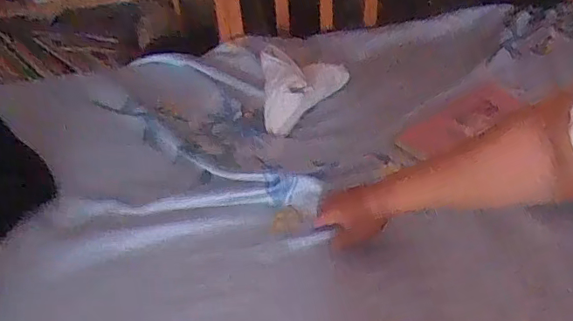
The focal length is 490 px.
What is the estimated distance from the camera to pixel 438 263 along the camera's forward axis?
630 millimetres

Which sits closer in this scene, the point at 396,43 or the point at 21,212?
the point at 21,212

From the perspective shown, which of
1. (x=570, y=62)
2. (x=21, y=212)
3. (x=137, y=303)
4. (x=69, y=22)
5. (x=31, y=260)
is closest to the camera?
(x=137, y=303)

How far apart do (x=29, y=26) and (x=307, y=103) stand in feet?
3.324

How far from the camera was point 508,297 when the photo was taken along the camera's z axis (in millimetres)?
609

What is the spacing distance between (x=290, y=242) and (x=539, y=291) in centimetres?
32.2

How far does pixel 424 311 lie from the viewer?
2.005 ft

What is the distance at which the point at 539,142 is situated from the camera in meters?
0.434

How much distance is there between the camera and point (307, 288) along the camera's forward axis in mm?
632

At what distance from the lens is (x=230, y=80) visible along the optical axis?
39.78 inches

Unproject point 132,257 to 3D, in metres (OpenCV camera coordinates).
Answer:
(-0.212, 0.134, 0.672)

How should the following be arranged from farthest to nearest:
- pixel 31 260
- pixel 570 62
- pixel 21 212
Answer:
pixel 570 62 → pixel 21 212 → pixel 31 260

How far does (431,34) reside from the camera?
101.9cm

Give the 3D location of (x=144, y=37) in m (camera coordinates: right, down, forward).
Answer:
(-0.455, -0.393, 1.564)

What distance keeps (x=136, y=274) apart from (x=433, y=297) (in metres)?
0.388

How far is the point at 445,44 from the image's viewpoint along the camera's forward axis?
1012 millimetres

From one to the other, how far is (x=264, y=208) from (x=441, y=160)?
296 millimetres

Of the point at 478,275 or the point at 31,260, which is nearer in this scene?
the point at 478,275

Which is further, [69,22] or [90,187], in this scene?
[69,22]

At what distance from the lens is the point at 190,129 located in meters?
0.868

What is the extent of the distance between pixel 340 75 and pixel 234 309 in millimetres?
523

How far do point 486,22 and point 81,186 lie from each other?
869 millimetres

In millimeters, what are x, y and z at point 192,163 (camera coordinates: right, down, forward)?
(-154, 5, 803)
